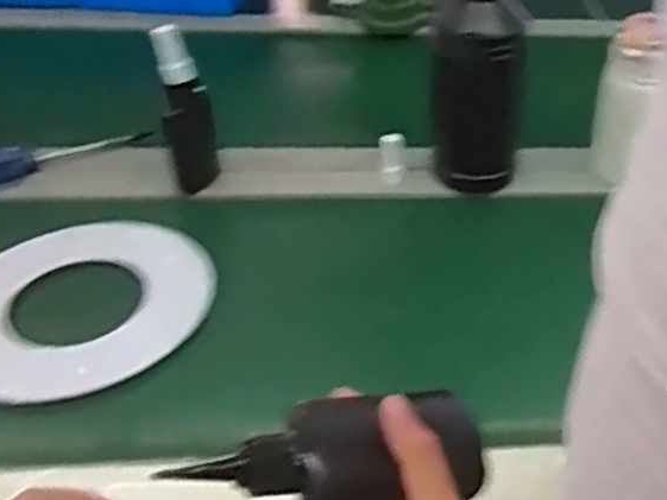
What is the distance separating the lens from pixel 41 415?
63.7 cm

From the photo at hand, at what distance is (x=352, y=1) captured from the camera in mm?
1093

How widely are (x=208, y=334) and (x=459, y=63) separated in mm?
312

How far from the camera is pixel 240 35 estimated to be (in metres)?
1.063

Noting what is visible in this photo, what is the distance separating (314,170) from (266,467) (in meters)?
0.485

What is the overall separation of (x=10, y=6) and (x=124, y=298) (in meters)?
0.664

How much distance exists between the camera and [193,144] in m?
0.773

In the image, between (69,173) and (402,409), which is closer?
(402,409)

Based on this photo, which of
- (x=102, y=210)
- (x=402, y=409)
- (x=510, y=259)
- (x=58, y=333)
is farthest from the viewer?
(x=102, y=210)

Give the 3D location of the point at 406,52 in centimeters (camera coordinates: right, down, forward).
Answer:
(9.5, -25.6, 103.4)

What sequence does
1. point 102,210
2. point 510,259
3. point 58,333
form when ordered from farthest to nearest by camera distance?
point 102,210, point 510,259, point 58,333

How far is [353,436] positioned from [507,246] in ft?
1.302

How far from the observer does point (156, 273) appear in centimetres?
70.8

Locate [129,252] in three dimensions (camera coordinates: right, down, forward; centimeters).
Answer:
(-16.6, 0.0, 73.5)

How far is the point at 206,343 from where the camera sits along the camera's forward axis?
65.9cm

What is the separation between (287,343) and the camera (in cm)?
67.4

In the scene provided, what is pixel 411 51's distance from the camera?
1028 millimetres

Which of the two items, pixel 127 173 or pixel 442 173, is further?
pixel 127 173

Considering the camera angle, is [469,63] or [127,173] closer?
[469,63]

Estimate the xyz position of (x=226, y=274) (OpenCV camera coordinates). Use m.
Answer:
(-0.083, 0.019, 0.697)

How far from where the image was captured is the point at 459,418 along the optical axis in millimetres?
416

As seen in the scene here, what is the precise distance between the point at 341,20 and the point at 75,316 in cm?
61.9

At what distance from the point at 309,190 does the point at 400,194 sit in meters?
0.087
